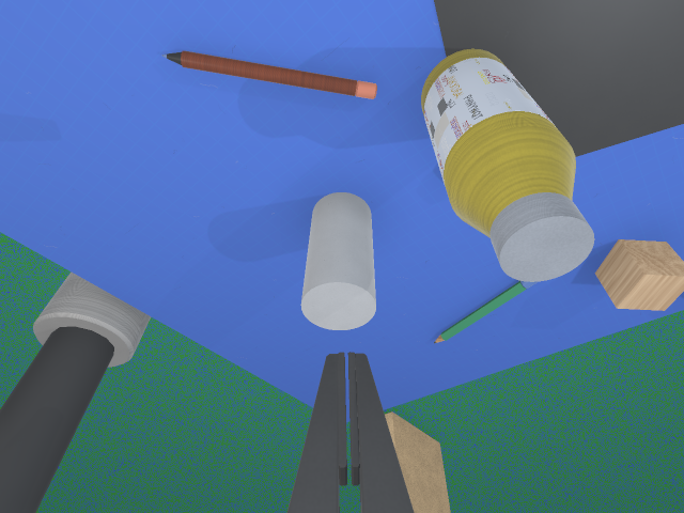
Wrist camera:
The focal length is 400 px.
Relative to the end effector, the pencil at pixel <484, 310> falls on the right.
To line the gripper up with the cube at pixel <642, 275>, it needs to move 21.2 cm to the right.
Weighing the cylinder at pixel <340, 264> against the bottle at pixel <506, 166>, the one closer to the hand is the bottle.
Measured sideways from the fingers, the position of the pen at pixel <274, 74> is 3.7 cm to the left.
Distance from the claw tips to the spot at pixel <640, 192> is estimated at 27.4 cm.
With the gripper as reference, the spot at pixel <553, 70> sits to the right.
